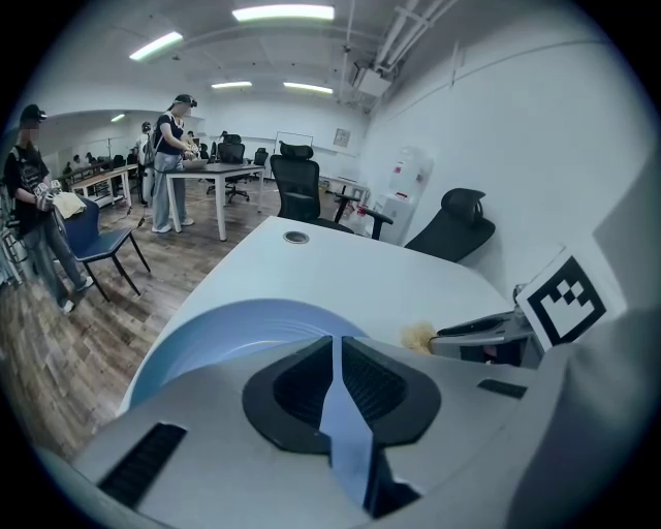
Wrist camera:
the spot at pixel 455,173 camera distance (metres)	0.83
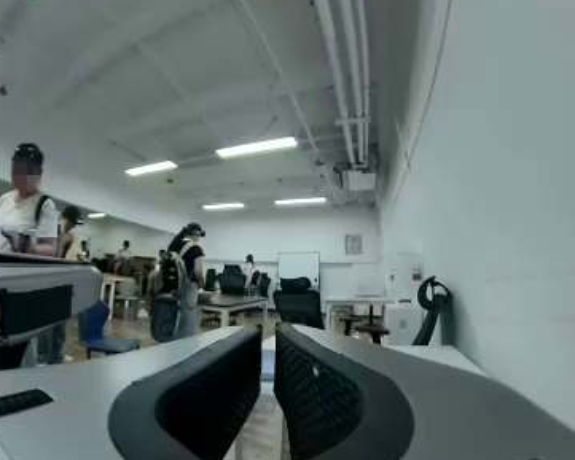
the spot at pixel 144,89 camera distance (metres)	3.00
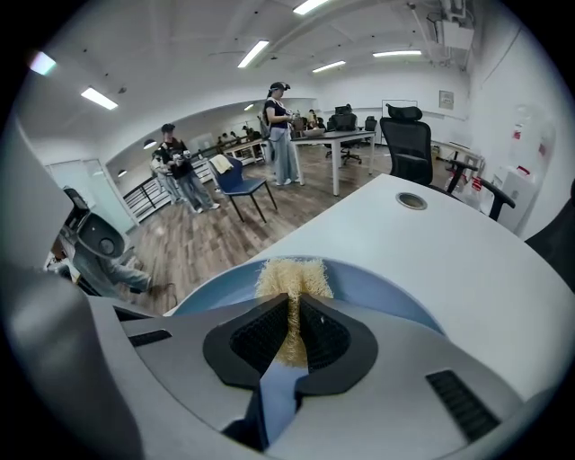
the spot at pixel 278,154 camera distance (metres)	2.00
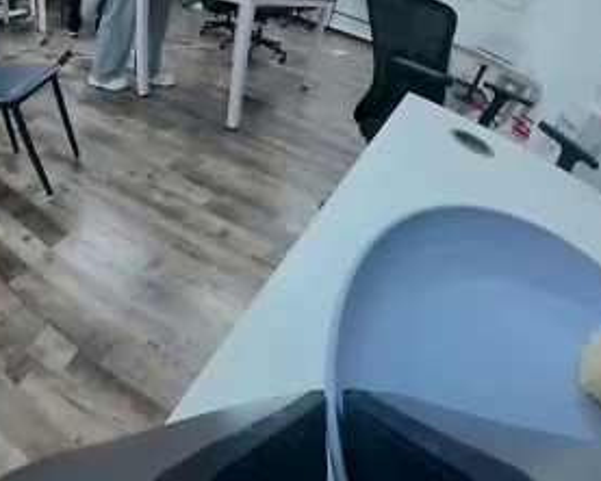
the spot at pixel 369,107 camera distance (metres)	1.24
